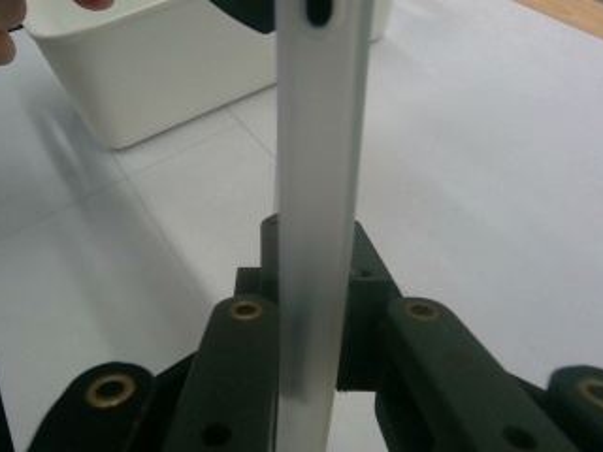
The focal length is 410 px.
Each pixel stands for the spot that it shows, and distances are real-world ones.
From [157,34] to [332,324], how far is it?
8.83 inches

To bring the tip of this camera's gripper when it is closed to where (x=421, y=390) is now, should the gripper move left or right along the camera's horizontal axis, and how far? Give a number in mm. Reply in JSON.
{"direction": "right", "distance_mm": 17}

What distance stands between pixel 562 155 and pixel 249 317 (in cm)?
29.1

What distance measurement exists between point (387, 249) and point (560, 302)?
0.302ft

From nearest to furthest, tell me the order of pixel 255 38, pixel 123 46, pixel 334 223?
1. pixel 334 223
2. pixel 123 46
3. pixel 255 38

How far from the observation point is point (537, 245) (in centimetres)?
24.6

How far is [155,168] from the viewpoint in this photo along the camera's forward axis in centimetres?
27.9

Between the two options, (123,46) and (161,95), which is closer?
(123,46)

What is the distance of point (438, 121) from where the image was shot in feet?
1.006

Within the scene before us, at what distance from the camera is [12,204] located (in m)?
0.259

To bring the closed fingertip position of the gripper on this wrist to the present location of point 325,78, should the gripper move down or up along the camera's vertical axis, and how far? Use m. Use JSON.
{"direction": "up", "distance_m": 0.027}

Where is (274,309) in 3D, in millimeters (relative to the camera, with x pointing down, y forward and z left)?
(15, 73, 5)

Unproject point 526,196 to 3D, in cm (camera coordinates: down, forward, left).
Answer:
(-1.8, 26.7, -14.0)

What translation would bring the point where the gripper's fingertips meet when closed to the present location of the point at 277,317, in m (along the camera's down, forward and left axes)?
(0.009, -0.042, 0.004)

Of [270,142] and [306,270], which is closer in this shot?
[306,270]

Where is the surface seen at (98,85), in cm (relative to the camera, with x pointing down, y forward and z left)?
(-8.5, 23.6, 12.2)

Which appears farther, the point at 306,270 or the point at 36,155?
the point at 36,155

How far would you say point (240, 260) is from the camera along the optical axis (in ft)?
0.780

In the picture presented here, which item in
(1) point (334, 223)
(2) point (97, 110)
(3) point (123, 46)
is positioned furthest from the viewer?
(2) point (97, 110)

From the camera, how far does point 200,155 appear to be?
0.286 metres

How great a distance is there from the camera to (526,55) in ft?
1.158

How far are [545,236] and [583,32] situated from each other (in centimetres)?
23.4

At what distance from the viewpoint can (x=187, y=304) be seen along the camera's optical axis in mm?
222

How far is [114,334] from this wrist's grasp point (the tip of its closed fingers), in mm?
149

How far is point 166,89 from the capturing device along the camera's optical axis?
0.265 meters

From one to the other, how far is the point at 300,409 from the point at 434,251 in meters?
0.181

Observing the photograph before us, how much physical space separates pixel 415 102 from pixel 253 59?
12.7 cm
